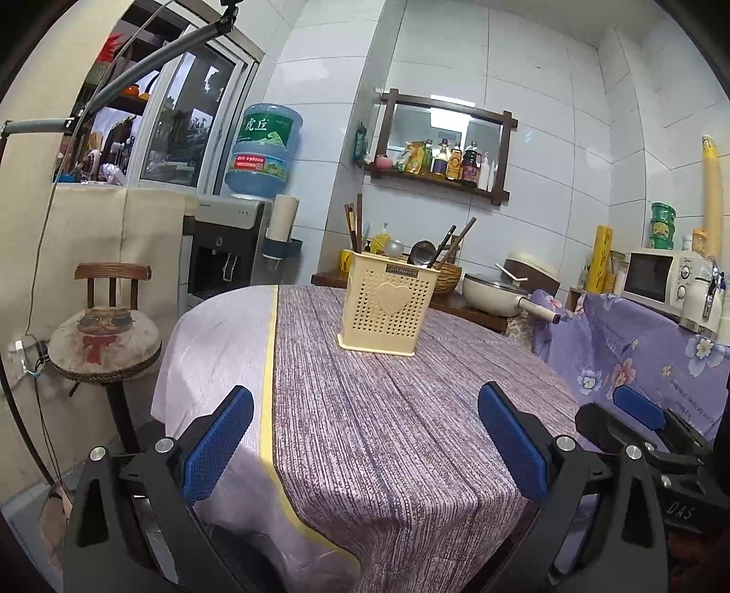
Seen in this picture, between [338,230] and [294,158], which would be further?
[338,230]

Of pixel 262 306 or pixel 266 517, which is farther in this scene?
pixel 262 306

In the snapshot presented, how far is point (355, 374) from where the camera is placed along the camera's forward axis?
1.217ft

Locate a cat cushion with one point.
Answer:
(105, 337)

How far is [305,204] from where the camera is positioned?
1.113 metres

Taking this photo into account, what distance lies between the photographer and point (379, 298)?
43.3cm

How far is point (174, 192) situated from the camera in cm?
81.1

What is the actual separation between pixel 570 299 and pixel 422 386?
4.521ft

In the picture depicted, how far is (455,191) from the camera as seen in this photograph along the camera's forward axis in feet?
4.364

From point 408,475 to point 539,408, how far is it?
27.4cm

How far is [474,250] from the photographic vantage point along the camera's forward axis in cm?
136.6

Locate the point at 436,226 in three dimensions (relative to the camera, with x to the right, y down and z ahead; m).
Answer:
(0.371, -0.419, 1.388)

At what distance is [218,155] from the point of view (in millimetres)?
981

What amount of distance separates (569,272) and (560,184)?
497 millimetres

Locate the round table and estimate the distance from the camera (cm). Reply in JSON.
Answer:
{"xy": [365, 433], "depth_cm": 25.5}

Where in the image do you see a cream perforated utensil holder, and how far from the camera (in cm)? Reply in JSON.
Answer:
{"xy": [388, 311], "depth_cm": 44.2}

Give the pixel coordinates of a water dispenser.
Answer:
[227, 255]

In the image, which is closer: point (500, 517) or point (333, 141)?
point (500, 517)

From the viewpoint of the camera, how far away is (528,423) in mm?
77

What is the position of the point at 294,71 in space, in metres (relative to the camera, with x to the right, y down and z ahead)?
(-0.354, -1.168, 0.991)

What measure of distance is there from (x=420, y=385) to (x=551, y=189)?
57.47 inches
